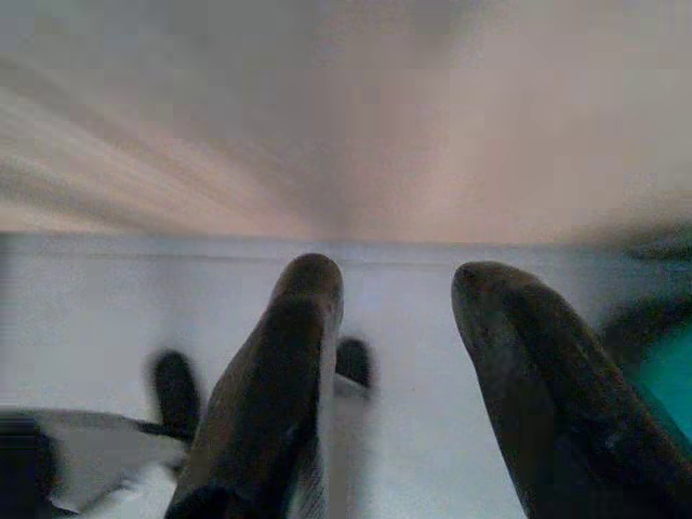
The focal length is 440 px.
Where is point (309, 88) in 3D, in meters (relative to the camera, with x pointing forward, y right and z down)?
(0.153, -0.013, -0.057)

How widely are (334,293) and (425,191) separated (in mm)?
227

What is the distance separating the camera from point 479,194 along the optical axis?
298 millimetres

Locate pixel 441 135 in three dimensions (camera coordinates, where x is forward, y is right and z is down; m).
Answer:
(0.193, 0.042, -0.051)

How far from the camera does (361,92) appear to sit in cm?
15.5

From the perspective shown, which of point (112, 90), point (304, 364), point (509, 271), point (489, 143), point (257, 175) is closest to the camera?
point (304, 364)

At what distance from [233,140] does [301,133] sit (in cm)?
3.7

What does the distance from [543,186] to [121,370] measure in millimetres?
634

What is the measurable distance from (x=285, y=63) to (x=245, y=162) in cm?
12.3

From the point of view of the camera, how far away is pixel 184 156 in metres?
0.246

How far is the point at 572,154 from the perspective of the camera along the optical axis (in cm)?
20.6

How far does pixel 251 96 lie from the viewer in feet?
0.530

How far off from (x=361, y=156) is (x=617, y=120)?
113 mm

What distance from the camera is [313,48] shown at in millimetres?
127

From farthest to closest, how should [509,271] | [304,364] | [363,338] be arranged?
[363,338] > [509,271] > [304,364]

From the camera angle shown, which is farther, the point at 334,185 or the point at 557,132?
the point at 334,185

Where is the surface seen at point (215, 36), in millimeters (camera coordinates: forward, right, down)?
(122, -37, -60)

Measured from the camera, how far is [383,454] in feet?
1.955

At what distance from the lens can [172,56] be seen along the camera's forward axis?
0.442 ft

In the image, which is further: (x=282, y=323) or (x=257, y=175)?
(x=257, y=175)

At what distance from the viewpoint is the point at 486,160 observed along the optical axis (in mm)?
224

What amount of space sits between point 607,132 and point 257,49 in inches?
5.58
